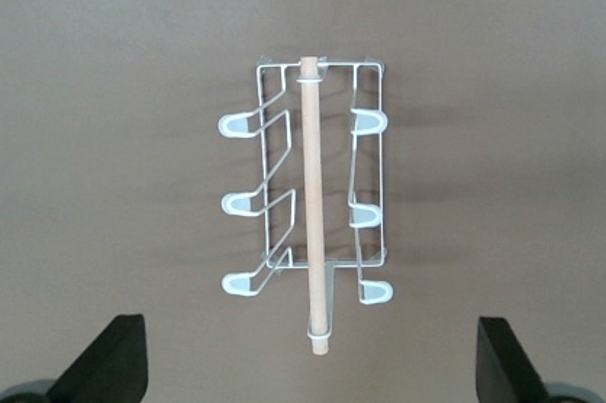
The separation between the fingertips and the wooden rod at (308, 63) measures 0.29 m.
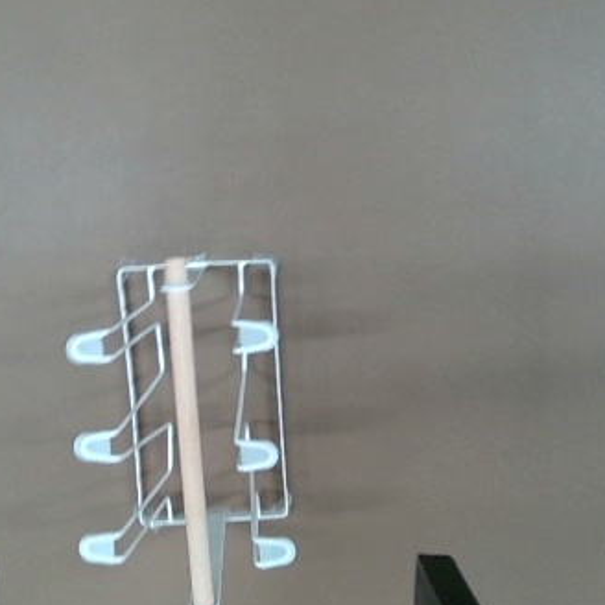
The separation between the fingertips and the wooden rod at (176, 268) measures 0.29 m.
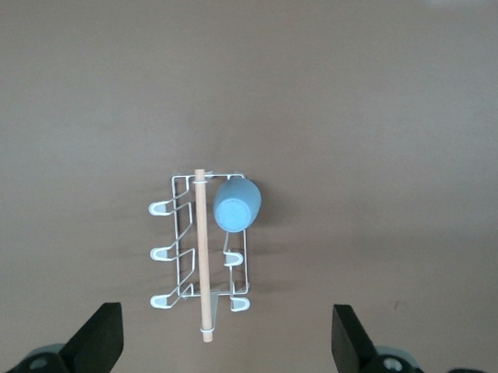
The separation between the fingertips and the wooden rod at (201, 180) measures 0.35 m.
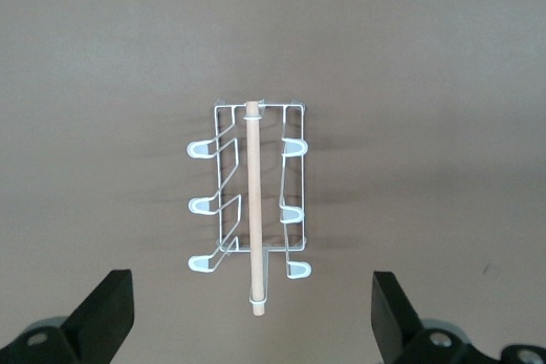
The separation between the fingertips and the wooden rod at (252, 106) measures 0.29 m.
